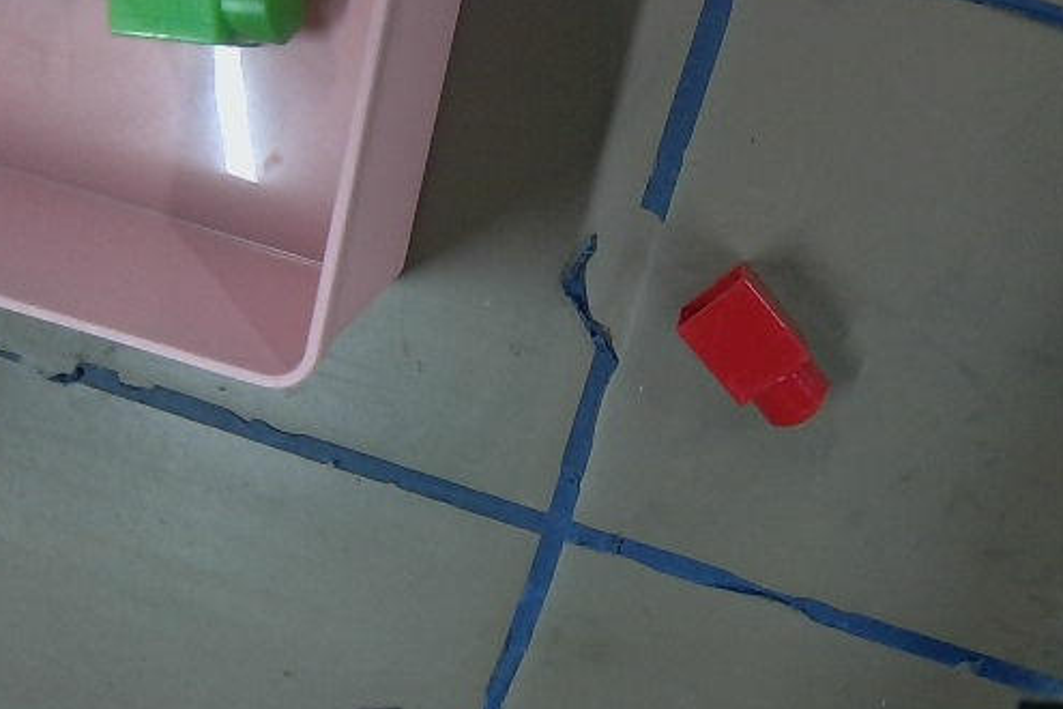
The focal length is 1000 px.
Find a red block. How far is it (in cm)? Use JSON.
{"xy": [735, 325], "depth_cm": 34.7}
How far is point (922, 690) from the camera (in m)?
0.415
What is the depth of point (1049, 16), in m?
0.338
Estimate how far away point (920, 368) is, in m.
0.377
